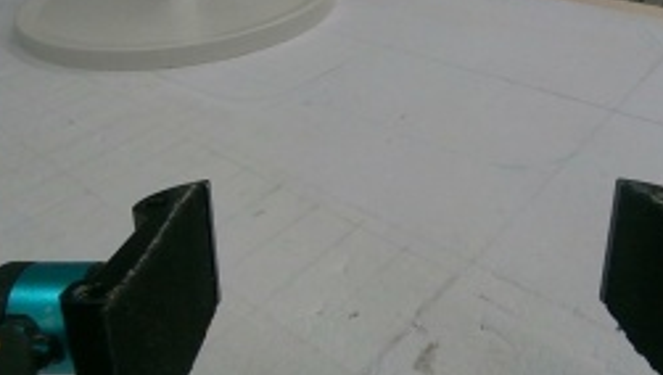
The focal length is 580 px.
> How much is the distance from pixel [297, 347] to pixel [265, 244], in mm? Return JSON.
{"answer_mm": 46}
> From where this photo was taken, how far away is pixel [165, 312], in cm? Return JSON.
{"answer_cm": 8.0}
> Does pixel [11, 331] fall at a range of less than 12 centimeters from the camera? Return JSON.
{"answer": true}
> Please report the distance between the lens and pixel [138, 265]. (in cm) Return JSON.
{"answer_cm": 7.4}
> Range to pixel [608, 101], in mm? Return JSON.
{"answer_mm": 262}
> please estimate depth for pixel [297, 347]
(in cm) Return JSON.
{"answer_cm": 15.9}
